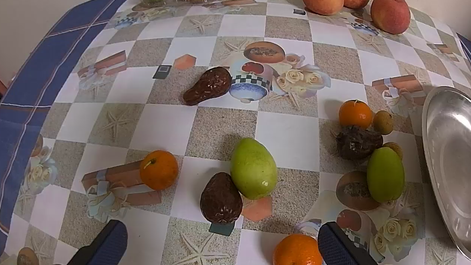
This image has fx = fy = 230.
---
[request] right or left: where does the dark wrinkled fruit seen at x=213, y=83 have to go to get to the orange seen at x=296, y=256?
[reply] Right
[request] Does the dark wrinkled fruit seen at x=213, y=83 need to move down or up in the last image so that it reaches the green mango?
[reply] Down
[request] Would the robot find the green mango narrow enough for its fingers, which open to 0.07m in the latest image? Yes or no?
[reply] Yes
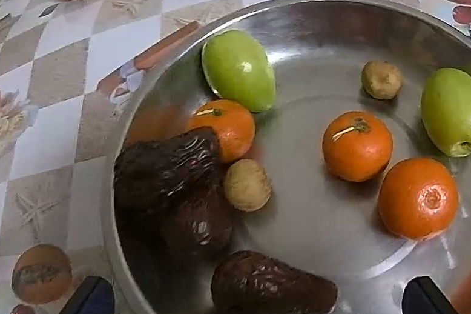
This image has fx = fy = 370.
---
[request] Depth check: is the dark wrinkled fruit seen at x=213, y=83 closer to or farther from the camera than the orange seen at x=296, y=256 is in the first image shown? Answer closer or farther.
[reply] Farther
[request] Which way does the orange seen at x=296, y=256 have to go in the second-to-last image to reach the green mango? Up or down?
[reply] Up
